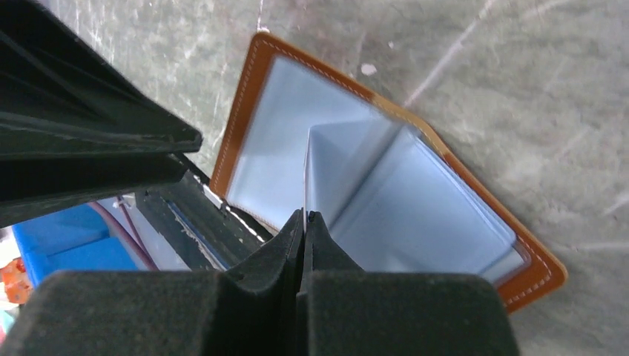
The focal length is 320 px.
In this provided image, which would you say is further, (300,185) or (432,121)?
(300,185)

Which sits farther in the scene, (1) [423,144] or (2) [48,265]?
(2) [48,265]

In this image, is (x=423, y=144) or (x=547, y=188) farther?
(x=423, y=144)

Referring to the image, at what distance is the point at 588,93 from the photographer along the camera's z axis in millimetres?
102

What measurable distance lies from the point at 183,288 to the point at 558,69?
0.127 metres

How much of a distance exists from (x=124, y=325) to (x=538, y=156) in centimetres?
13.0

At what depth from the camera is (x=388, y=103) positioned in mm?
145

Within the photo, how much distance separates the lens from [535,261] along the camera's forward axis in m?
0.120

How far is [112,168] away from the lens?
0.452 ft

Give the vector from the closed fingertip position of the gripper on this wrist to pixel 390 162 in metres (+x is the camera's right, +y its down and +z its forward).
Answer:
(0.038, -0.025, -0.002)

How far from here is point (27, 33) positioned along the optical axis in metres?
0.117

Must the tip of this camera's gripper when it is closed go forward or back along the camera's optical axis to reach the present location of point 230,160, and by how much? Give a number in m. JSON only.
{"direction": "forward", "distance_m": 0.033}

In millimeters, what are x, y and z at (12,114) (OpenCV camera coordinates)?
(-87, -17, 90)

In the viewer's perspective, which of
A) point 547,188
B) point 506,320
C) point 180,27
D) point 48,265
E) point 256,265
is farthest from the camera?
point 48,265

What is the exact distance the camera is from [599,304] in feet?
0.371

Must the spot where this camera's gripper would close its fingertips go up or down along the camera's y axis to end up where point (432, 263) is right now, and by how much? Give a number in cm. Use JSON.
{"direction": "down", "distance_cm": 2.1}

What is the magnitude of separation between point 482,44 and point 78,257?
0.597m

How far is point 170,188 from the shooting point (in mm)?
339

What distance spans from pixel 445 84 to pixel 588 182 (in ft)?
0.198

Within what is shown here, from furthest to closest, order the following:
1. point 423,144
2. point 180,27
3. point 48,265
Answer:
1. point 48,265
2. point 180,27
3. point 423,144

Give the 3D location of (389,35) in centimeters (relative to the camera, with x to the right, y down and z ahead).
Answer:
(3.0, -6.2, 14.2)

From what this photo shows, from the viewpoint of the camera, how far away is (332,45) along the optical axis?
0.534 ft

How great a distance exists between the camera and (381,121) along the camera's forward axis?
14.5 cm

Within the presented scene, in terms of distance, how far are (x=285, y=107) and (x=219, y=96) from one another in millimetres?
104

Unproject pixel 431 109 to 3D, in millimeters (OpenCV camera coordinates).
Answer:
(47, -29, 137)

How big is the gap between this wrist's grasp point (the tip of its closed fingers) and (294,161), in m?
0.034

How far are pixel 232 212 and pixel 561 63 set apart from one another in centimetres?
23.3
